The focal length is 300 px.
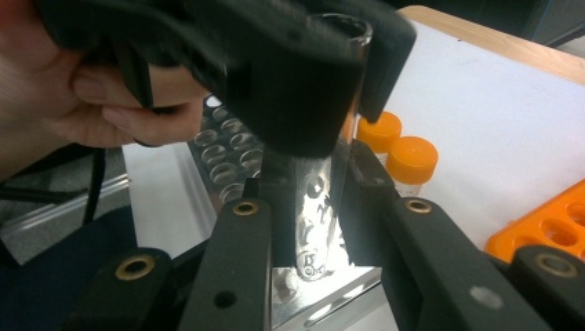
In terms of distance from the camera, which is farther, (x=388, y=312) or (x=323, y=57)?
(x=388, y=312)

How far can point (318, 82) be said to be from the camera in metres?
0.049

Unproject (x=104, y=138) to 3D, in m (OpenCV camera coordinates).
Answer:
(-0.100, -0.014, 0.159)

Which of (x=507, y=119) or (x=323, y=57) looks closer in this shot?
(x=323, y=57)

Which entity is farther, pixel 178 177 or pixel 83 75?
pixel 178 177

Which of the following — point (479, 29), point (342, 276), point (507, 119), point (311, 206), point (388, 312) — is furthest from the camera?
point (479, 29)

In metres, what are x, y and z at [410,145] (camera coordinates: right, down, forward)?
(0.052, -0.009, 0.133)

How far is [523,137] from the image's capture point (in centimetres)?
29.8

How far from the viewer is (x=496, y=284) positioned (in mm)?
51

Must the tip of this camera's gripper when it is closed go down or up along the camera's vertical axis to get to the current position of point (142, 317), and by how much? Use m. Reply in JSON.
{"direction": "down", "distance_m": 0.018}

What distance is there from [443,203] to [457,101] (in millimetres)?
155

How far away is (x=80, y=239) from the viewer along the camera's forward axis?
0.314 metres

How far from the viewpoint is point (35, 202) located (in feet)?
3.816

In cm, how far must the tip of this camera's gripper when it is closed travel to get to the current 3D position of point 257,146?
12.2

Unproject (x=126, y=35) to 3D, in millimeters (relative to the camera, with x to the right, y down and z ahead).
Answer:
(-38, -30, 68)

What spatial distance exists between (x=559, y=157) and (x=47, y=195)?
1.516 m

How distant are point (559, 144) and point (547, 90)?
9.5 centimetres

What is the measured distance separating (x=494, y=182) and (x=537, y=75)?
0.200m

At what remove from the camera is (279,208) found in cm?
7.8

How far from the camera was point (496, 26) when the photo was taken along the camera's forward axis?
1272mm

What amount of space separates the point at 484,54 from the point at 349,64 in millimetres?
466

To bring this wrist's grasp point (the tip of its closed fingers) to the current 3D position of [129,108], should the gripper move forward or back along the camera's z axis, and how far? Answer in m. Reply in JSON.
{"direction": "forward", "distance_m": 0.023}

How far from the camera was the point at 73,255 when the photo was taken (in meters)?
0.300

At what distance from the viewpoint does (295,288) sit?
0.150 metres

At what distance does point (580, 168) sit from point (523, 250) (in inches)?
11.42

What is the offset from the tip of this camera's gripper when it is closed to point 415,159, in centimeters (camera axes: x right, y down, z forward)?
(4.4, -0.9, 1.5)

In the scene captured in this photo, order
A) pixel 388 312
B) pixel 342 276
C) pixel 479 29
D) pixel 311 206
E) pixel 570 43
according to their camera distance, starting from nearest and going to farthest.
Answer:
pixel 311 206 < pixel 342 276 < pixel 388 312 < pixel 479 29 < pixel 570 43
